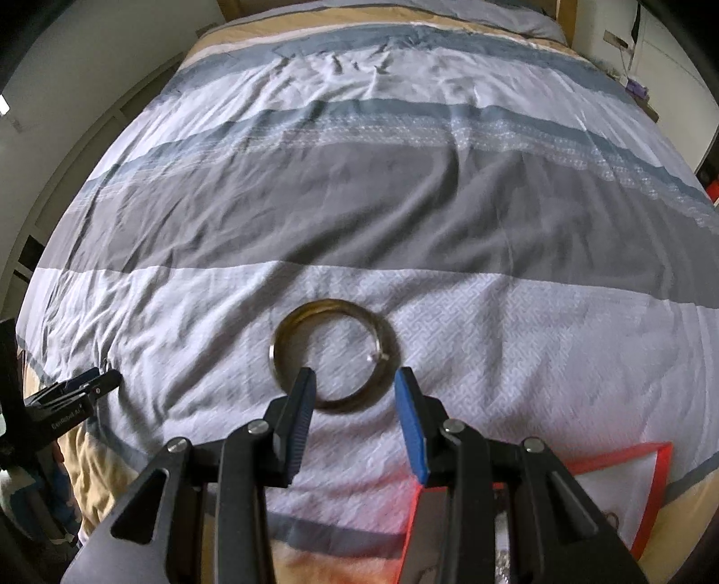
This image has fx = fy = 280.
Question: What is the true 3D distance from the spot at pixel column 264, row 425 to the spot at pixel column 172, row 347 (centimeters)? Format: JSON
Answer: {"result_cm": 17.0}

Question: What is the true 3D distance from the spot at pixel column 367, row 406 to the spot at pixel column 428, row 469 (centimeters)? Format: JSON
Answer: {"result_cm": 9.7}

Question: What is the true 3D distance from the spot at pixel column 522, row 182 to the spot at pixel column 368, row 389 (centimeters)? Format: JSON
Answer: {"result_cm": 22.7}

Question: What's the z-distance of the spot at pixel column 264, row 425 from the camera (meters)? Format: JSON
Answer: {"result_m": 0.077}

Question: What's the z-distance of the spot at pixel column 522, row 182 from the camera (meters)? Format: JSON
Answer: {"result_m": 0.207}

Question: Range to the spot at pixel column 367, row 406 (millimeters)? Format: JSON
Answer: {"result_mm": 160}

